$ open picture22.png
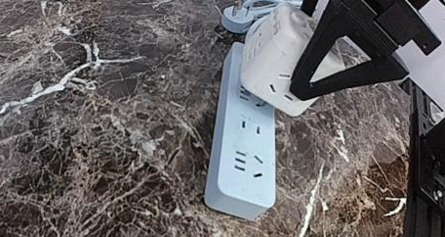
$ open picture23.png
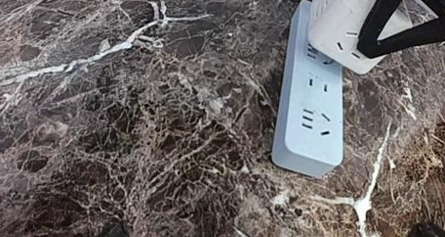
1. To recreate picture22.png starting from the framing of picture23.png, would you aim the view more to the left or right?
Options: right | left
right
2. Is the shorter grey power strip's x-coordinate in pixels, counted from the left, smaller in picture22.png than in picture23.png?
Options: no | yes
yes
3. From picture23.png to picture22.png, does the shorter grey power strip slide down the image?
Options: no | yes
yes
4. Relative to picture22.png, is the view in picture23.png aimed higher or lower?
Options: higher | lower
lower
